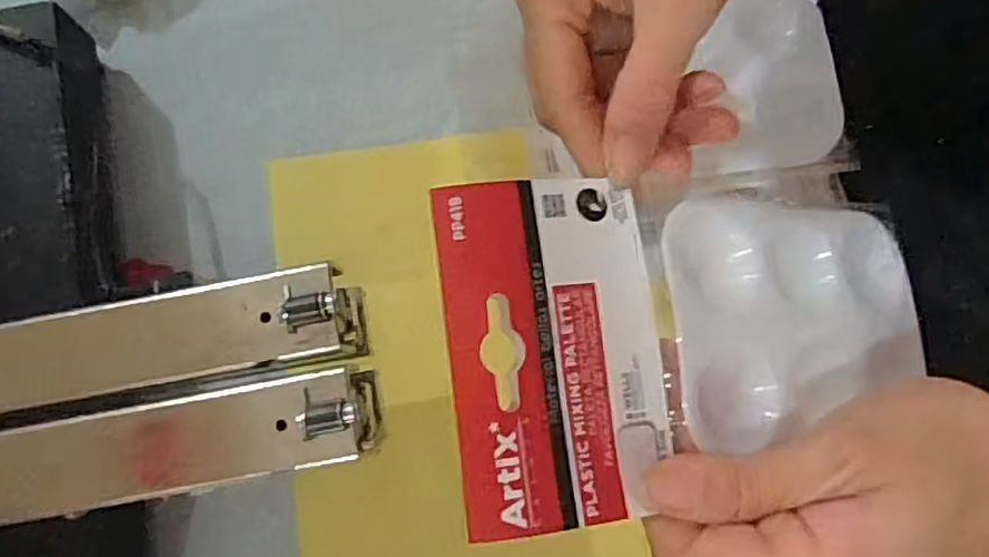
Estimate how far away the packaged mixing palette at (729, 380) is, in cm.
22.7
